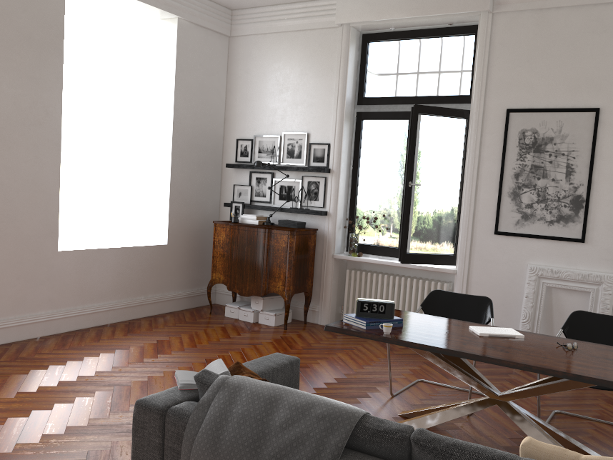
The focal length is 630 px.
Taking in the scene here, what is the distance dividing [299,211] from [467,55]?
104 inches

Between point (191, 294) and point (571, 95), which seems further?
point (191, 294)

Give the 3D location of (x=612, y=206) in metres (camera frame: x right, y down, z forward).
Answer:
(2.98, -0.23, 6.28)

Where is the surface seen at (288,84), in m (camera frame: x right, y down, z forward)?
(-0.23, -1.85, 8.13)

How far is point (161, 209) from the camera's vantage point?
795 centimetres

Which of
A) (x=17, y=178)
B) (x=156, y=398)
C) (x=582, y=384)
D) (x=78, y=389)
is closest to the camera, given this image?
(x=156, y=398)

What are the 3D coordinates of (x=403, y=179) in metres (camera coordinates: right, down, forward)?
(1.16, -0.60, 7.67)

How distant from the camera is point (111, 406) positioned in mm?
4589

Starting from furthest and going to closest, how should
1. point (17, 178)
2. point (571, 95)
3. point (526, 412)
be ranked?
1. point (571, 95)
2. point (17, 178)
3. point (526, 412)

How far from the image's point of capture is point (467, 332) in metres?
4.53

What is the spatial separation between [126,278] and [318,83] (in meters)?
3.33

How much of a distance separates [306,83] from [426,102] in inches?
60.0

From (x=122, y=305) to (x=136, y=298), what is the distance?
241mm

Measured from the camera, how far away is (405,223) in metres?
7.05

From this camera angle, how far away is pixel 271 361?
3778 mm

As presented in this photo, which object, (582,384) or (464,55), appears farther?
(464,55)

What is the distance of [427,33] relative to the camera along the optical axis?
7461 mm

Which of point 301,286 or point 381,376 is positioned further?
point 301,286

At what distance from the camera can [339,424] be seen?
2563 mm

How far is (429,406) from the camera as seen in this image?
5146mm

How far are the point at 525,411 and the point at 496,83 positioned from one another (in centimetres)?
379

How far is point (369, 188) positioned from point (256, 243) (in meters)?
1.57

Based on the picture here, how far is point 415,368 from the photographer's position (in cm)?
623
